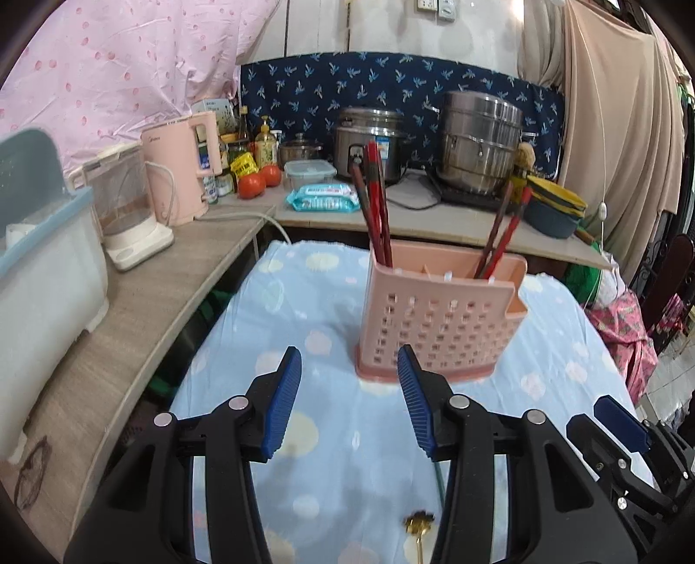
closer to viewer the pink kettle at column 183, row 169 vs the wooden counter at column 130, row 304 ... the wooden counter
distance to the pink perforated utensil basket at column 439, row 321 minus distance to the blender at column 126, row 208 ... -11.8 centimetres
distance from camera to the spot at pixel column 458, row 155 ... 68.8 centimetres
